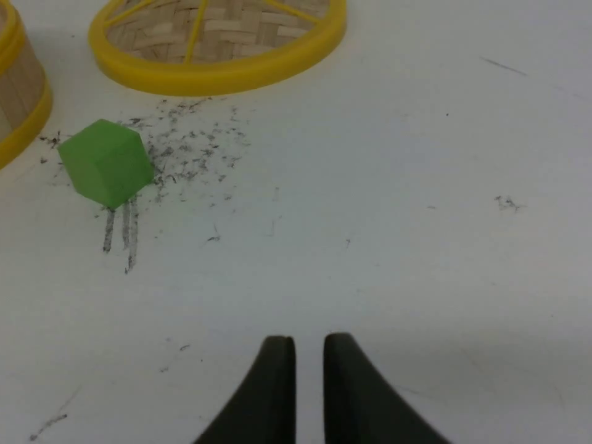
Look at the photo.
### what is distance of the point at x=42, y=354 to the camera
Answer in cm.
The depth is 25 centimeters.

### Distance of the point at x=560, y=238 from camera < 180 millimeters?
no

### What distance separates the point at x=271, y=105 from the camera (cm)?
That's 39 centimeters.

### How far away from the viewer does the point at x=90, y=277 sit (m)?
About 0.29 meters from the camera.

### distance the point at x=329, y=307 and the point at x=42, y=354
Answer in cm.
Around 13 centimeters.

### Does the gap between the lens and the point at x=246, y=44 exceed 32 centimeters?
yes

